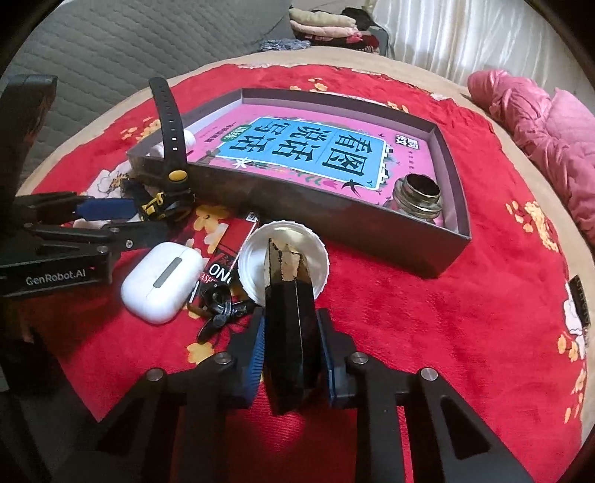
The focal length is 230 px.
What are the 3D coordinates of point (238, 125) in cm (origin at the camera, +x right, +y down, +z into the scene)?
(-7.1, -16.9, 25.7)

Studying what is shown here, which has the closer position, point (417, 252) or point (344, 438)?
point (344, 438)

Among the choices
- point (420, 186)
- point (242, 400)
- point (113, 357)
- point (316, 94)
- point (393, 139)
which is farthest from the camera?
point (316, 94)

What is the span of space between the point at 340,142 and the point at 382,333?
7.80 inches

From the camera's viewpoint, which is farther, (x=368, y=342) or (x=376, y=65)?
(x=376, y=65)

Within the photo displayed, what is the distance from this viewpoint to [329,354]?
0.083 m

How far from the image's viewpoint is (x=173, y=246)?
0.461 feet

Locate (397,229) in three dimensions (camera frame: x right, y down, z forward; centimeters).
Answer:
(6.1, -1.5, 12.3)

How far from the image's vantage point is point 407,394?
0.204 ft

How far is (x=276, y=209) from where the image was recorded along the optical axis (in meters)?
0.153

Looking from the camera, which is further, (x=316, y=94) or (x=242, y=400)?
(x=316, y=94)

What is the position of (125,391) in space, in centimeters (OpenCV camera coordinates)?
(-9.5, 7.7, 8.6)

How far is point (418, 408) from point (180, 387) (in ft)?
0.267

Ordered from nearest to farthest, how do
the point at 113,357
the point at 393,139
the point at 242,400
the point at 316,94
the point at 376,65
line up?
the point at 242,400
the point at 113,357
the point at 393,139
the point at 316,94
the point at 376,65

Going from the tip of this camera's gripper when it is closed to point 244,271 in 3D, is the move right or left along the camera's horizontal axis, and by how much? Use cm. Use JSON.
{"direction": "left", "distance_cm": 2.9}

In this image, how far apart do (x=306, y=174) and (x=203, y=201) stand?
9.0 cm

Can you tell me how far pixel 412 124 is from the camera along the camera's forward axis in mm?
243

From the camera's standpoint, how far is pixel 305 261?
127 millimetres

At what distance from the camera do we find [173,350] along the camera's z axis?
4.21 inches

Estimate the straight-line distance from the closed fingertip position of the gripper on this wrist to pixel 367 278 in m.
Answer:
0.050

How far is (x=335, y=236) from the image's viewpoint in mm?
150

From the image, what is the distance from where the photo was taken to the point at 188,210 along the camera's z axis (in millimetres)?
160

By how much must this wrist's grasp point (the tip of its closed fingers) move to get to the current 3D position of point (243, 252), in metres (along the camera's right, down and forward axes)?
(-0.030, -0.038, 0.002)

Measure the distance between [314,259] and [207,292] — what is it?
0.064 m

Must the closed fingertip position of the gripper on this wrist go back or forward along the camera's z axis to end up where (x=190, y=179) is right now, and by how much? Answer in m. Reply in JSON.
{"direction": "forward", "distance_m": 0.034}

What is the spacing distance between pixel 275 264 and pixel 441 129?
0.385 meters

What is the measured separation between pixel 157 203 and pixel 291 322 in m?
0.126
